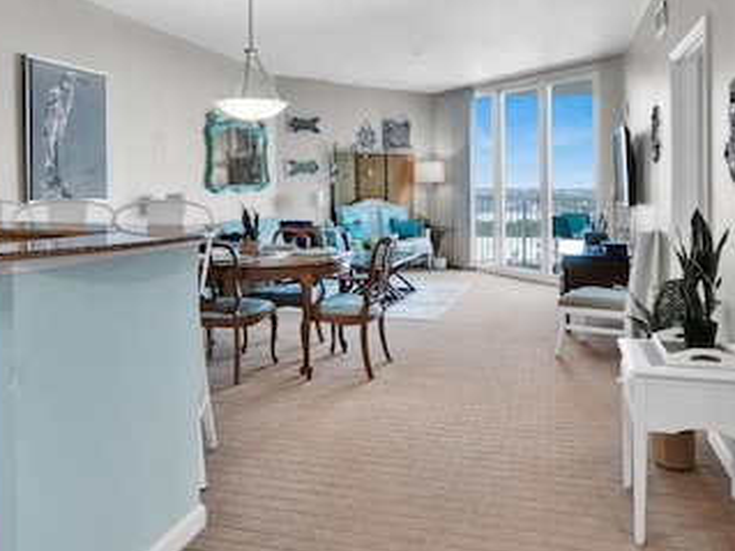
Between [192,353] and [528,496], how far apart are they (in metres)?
1.39

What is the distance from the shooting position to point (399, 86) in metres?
11.3

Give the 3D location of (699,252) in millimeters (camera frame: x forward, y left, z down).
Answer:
(2995, -1277, -86)

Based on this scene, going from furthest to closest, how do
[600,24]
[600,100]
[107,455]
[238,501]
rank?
1. [600,100]
2. [600,24]
3. [238,501]
4. [107,455]

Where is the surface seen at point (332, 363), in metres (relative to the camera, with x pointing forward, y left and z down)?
(5.52, 0.23, 0.62)

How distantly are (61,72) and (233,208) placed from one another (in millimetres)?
3242

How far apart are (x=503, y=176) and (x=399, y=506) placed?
27.0ft

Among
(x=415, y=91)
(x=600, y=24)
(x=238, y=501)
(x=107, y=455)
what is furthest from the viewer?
(x=415, y=91)

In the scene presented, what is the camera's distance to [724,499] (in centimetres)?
297

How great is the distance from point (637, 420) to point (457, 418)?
1.67m

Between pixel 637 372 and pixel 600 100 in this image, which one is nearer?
pixel 637 372

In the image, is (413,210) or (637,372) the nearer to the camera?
(637,372)

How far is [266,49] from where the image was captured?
867 cm

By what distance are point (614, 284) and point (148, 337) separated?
4.53 meters

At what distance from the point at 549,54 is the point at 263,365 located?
17.2ft

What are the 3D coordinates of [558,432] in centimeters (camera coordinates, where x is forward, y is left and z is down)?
(382, -94, 77)

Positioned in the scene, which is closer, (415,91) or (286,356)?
(286,356)

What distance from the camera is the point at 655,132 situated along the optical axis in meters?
5.81

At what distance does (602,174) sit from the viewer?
29.3ft

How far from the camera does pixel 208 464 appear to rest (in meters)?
3.44

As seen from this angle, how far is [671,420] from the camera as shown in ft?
8.24

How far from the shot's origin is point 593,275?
611 cm

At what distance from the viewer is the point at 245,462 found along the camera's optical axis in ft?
11.3
